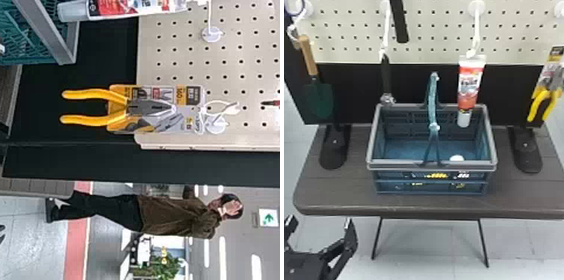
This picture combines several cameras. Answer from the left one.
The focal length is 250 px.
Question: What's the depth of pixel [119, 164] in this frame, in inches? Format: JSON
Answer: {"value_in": 18.2}

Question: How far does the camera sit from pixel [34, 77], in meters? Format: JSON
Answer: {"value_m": 0.539}

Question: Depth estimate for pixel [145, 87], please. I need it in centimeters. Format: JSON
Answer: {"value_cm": 36.2}

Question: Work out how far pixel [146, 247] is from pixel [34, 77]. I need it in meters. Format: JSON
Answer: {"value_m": 3.423}

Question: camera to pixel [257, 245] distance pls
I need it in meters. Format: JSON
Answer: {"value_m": 3.445}

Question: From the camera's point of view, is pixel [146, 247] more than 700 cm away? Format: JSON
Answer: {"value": false}

